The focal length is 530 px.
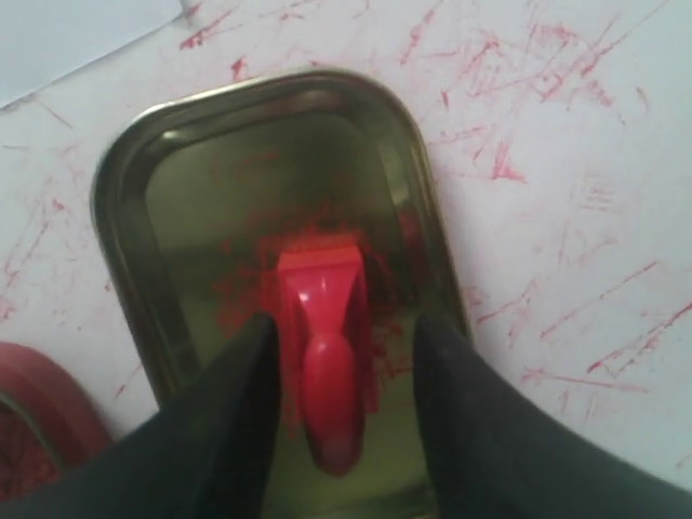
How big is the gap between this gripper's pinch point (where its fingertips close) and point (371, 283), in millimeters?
34

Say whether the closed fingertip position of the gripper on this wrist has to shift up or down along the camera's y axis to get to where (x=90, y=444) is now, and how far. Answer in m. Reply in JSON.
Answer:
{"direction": "down", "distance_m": 0.023}

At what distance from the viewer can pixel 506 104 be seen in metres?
0.14

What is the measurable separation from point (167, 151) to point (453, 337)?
0.09 meters

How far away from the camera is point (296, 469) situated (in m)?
0.15

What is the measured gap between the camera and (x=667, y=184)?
14.7 centimetres

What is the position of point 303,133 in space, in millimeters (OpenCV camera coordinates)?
(-11, -27, 139)

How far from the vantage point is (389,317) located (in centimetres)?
14.8

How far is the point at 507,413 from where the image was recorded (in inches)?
3.16

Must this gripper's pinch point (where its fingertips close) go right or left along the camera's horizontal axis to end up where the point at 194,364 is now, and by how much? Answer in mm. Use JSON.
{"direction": "left", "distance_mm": 41}

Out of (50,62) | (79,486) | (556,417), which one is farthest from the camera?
(556,417)

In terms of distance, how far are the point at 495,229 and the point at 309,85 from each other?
0.207ft

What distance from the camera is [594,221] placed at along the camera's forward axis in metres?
0.15

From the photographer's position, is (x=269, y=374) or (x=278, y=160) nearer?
(x=269, y=374)

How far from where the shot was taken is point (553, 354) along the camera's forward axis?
6.07 inches

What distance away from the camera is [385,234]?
0.14 m

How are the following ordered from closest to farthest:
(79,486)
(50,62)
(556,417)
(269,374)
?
(79,486)
(269,374)
(50,62)
(556,417)

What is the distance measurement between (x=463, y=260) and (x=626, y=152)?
5.2cm

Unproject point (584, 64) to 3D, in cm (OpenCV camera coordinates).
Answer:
(6.2, -4.5, 14.0)

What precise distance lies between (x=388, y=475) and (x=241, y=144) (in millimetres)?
103

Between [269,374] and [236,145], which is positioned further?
[236,145]

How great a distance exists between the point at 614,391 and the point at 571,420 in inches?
0.59

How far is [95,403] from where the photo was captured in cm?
15.2

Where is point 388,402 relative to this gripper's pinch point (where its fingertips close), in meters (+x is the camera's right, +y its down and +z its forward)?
(0.013, 0.015, 0.032)

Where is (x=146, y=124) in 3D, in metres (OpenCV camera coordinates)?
(-0.049, -0.028, 0.132)

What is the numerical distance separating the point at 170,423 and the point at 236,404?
0.01 m
